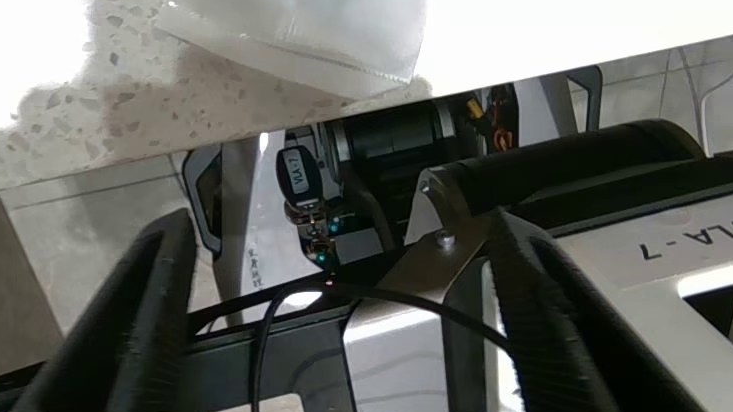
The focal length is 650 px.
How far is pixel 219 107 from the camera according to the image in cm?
18.8

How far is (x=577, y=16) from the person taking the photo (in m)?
0.20

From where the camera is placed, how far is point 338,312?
0.32 meters

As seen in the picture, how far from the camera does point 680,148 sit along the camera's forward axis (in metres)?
0.46

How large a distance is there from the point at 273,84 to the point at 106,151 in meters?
0.05

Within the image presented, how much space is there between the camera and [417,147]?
3.229ft

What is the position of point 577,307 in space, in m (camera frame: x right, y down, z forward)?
(0.036, 0.018, 0.120)

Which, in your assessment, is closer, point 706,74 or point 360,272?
point 360,272

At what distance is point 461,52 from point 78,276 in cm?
115.5

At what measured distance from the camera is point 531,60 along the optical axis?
8.18 inches

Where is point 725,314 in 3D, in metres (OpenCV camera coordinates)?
(0.188, 0.059, 0.368)

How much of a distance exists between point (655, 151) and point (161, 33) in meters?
0.37

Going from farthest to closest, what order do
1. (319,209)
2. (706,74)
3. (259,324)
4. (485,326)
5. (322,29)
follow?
1. (706,74)
2. (319,209)
3. (485,326)
4. (259,324)
5. (322,29)

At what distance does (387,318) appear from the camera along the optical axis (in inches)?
12.86

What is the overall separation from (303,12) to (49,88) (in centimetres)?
7.2

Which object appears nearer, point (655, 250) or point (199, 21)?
point (199, 21)

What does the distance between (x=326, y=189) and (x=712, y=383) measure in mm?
732

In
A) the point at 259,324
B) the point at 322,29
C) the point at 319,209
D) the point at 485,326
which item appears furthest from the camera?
the point at 319,209

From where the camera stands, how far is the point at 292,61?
17.6 centimetres

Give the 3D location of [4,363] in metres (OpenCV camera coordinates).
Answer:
(-0.551, 0.237, 0.914)

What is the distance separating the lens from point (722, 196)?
38.2cm

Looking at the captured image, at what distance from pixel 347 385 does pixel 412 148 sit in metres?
0.67
